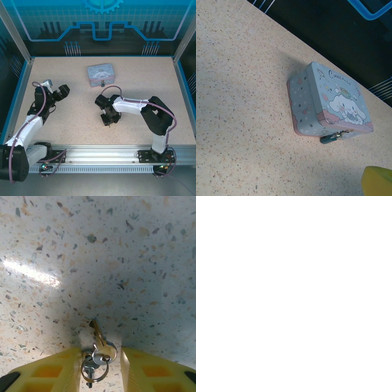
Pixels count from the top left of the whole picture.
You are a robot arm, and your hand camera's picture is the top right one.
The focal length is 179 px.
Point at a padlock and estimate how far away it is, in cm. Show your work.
Position in the image: (331, 137)
Edges: (320, 141), (348, 132)
Size in the image = sqrt((348 - 320)^2 + (141 - 132)^2) = 29 px
Physical size: about 6.0 cm
Depth = focal length * physical size / size in the image = 179 * 6.0 / 29 = 37.0 cm
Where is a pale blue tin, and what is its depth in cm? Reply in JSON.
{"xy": [330, 102], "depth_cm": 32.0}
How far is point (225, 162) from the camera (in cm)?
24.2
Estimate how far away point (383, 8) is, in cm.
44.7
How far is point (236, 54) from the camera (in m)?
0.334
